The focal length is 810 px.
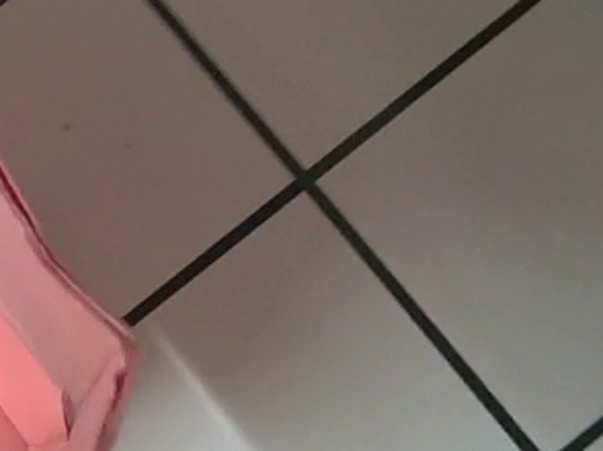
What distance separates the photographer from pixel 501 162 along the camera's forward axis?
0.235 meters

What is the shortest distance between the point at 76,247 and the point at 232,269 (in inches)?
1.76

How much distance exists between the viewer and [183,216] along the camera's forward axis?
22.7 centimetres

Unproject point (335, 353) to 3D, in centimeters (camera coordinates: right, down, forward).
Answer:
(0.9, 3.5, 22.6)

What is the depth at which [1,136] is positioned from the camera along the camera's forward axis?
0.743ft

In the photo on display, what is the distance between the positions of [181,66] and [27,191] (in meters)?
0.057

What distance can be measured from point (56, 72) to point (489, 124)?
0.124 m

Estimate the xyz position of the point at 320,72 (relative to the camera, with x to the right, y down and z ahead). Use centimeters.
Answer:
(0.5, -4.4, 23.5)

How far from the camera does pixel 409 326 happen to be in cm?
22.8

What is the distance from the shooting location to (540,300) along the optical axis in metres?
0.231

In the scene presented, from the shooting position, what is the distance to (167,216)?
0.745 feet

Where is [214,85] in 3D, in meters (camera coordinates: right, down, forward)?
(-0.025, -0.040, 0.233)

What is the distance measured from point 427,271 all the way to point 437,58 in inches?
2.37

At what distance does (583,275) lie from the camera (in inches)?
9.17

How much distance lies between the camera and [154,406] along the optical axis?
221 millimetres

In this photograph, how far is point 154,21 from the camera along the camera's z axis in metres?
0.234

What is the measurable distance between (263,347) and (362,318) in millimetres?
28

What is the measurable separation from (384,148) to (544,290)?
57 millimetres
